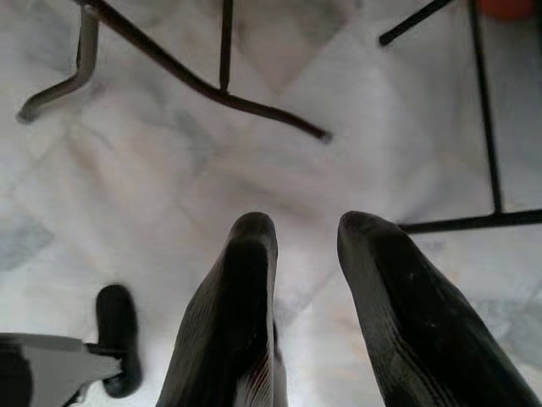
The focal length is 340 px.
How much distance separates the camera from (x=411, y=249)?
0.235 ft

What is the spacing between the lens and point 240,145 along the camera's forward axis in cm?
69.9

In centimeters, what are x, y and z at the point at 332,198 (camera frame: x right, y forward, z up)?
(12.4, 68.4, 1.0)

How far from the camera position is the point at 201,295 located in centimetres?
6.6

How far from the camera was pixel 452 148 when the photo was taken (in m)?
0.780

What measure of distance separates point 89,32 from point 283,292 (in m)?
0.515

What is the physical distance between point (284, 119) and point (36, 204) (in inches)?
20.51

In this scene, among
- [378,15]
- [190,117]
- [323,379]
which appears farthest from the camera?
[378,15]

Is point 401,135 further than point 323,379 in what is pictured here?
Yes

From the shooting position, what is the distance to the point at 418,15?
68.9cm

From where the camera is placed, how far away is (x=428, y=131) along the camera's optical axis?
2.568ft

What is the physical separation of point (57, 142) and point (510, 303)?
3.181 feet

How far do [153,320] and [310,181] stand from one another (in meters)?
0.401

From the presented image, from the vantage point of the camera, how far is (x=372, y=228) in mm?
80

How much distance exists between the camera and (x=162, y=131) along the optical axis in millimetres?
706

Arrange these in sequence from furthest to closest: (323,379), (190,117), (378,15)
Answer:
1. (378,15)
2. (190,117)
3. (323,379)

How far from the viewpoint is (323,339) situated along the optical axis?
0.644 m

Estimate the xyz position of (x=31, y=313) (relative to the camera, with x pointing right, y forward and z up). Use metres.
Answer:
(-0.452, 0.647, -0.206)

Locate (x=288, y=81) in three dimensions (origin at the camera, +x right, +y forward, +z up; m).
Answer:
(0.039, 0.747, 0.267)

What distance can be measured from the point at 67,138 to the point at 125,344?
0.431m

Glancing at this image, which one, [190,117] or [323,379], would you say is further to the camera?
[190,117]

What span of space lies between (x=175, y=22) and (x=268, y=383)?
2.953 feet
